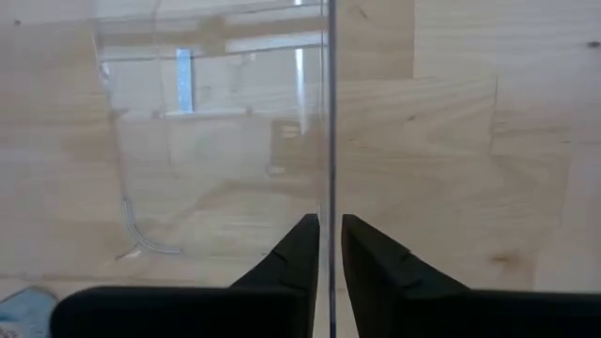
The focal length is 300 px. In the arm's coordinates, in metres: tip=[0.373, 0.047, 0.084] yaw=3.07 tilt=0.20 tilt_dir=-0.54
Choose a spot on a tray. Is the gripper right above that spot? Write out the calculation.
Tray: at (331, 141)
Going straight down, the gripper lands at: (342, 162)
Error right in the picture ≈ -0.008 m
Error up in the picture ≈ 0.013 m
Picture right, in the arm's axes = (cos(yaw), sin(yaw)) = (cos(3.07), sin(3.07)) = (-0.997, 0.072)
Picture up, in the arm's axes = (-sin(yaw), cos(yaw)) = (-0.072, -0.997)
Move = error right · picture right + error up · picture up = -0.008 · (-0.997, 0.072) + 0.013 · (-0.072, -0.997) = (0.007, -0.014) m
Goal = tip + move = (0.373, 0.047) + (0.007, -0.014) = (0.380, 0.033) m
Distance to move = √(0.007² + (-0.014)²) = 0.016 m
Lined up (within 0.02 m)? 0.016 < 0.02, so yes
